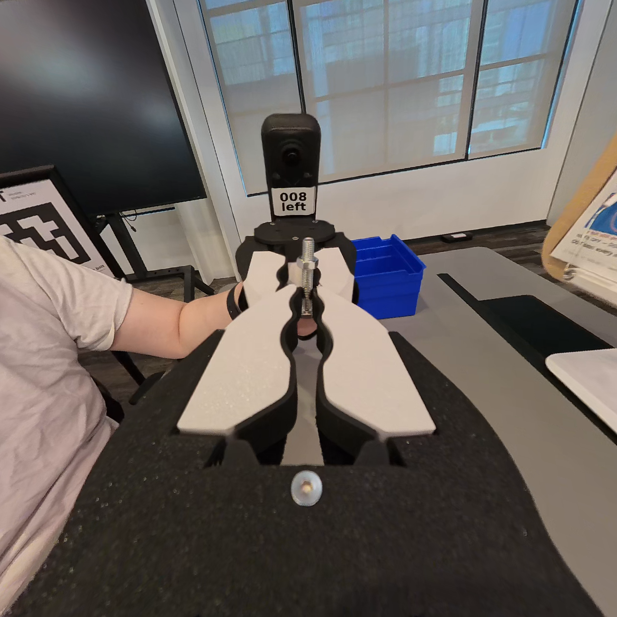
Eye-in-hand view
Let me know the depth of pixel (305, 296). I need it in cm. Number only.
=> 13
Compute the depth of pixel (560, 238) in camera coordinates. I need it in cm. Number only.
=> 31
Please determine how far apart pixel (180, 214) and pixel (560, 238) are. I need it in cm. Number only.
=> 269
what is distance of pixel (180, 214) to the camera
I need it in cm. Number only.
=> 241
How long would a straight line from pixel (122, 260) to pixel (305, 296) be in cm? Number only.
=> 341
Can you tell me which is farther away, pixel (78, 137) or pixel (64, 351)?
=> pixel (78, 137)
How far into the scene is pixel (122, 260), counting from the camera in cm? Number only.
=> 283
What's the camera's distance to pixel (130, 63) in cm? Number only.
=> 121
